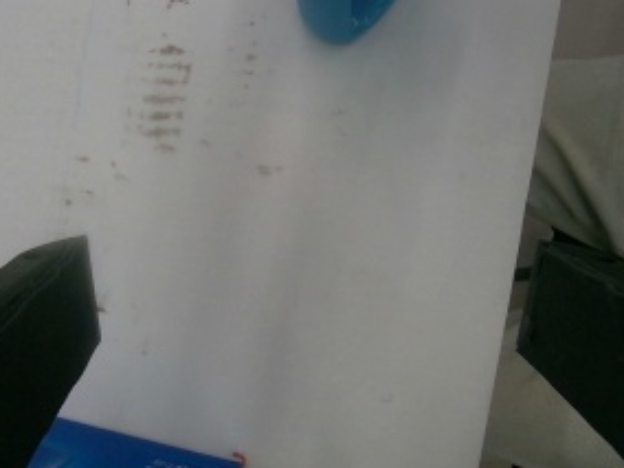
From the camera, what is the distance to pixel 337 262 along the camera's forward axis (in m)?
0.306

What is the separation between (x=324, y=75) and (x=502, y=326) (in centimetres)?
19.1

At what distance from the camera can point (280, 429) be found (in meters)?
0.302

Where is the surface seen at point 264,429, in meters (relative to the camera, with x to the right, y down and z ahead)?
(-0.031, 0.126, 0.302)

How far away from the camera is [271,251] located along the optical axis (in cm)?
30.7

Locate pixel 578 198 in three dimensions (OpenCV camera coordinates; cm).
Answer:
(24.0, -3.2, 46.1)

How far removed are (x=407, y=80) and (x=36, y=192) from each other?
260 millimetres

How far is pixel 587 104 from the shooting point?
440 mm

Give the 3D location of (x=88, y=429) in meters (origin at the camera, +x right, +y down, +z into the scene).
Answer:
(-0.148, 0.130, 0.299)

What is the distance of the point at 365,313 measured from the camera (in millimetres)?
304

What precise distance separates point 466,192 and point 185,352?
20.6cm

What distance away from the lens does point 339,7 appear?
26.2cm

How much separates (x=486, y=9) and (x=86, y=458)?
36.8 centimetres

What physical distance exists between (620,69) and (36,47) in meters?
0.474

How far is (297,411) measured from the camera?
0.992ft

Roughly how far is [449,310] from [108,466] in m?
0.225

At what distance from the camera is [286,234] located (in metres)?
0.307

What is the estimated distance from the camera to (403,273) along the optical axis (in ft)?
1.000
